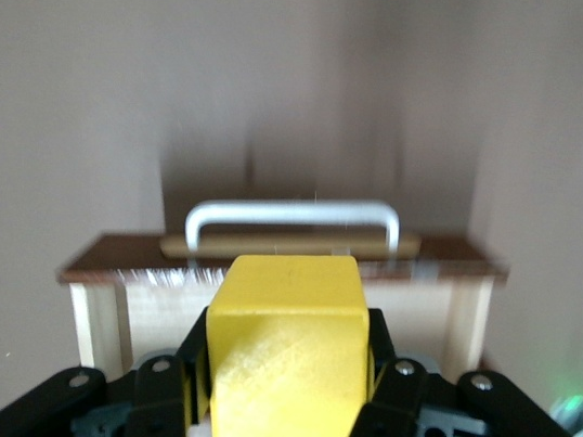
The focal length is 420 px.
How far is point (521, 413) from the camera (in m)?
0.096
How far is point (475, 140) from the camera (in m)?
0.485
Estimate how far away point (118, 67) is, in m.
0.425
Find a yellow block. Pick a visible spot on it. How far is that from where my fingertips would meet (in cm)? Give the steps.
Where the fingertips would meet: at (295, 331), depth ≈ 16.4 cm
Yellow block: at (287, 342), depth ≈ 13.2 cm
Forward = object depth - fingertip depth = 13.2 - 16.4 = -3.2 cm
Right of the fingertips ≈ 0.0 cm
Down from the fingertips ≈ -0.8 cm
Total distance = √(forward² + right² + down²) = √((-3.2)² + 0.0² + (-0.8)²) = 3.3 cm
